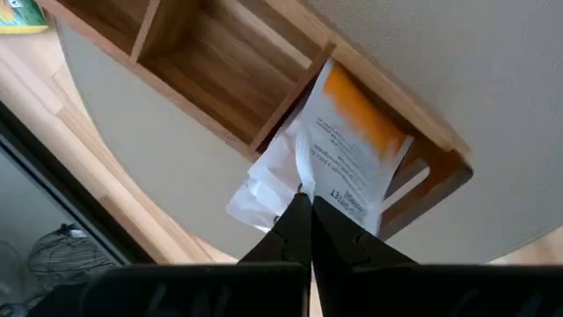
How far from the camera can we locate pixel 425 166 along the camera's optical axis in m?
0.142

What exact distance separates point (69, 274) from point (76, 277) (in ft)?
0.086

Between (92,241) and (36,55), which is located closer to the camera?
(36,55)

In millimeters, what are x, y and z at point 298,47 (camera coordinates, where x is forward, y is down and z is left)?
(166, -67, -9)

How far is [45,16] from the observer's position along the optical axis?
196mm

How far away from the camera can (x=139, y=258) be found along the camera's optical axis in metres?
0.288

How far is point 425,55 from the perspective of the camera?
161mm

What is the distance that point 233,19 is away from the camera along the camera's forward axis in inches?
6.59

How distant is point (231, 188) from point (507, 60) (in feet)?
0.647

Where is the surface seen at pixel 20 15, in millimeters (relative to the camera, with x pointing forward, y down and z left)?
(196, -101, 182)

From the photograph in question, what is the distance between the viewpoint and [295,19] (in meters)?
0.123

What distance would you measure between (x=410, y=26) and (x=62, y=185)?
0.999ft

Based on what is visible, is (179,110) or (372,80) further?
(179,110)

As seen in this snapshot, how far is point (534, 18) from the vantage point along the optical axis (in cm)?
14.4

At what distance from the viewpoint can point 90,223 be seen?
0.263 meters

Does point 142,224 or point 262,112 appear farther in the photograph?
point 142,224

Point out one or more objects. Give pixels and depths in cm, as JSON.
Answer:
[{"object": "wooden tray", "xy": [221, 84], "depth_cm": 18.4}]

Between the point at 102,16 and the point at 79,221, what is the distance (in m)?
0.199
